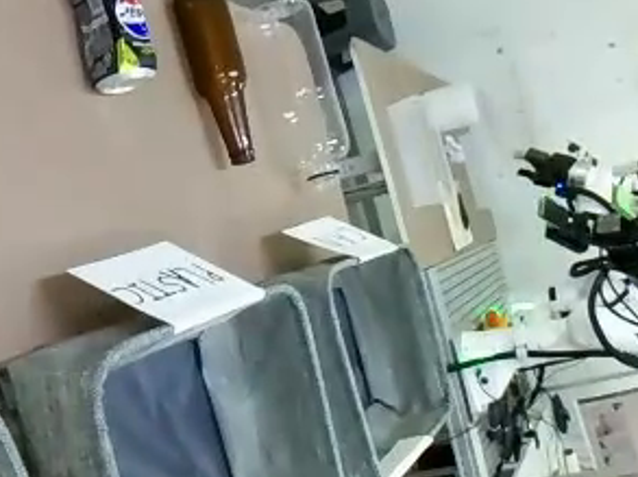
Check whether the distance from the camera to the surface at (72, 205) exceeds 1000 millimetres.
no
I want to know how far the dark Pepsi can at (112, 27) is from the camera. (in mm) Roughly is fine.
659 millimetres
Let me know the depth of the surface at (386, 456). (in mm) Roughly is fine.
812 millimetres
